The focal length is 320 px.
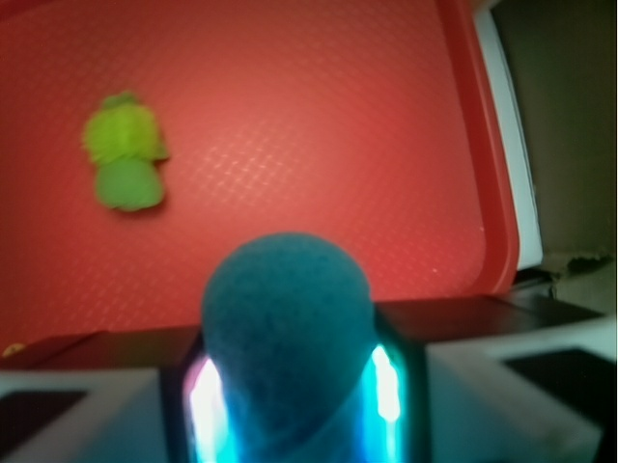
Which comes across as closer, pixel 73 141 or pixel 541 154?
pixel 73 141

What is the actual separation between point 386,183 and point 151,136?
0.155m

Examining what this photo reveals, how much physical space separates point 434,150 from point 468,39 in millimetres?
90

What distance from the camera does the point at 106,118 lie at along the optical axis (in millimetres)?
171

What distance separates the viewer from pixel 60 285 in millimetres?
193

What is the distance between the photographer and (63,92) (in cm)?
19.2

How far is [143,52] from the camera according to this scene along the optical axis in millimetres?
199

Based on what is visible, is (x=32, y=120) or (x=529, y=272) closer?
(x=32, y=120)

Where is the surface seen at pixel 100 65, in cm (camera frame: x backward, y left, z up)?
(-19.5, 12.5, 11.1)

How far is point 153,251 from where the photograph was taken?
201 millimetres

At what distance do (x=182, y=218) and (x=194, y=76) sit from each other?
0.093 m

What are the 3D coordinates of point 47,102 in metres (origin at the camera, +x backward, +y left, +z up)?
(-0.191, 0.158, 0.086)

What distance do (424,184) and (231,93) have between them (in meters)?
0.148

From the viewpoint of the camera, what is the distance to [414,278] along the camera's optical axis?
227 millimetres

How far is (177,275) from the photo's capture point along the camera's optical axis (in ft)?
0.665

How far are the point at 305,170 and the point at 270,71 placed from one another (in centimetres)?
7.0

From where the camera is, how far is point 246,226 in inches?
8.22

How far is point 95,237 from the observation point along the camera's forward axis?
0.196 m

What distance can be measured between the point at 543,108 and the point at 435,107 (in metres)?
0.090

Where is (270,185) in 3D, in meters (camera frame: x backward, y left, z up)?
(-0.211, 0.015, 0.033)
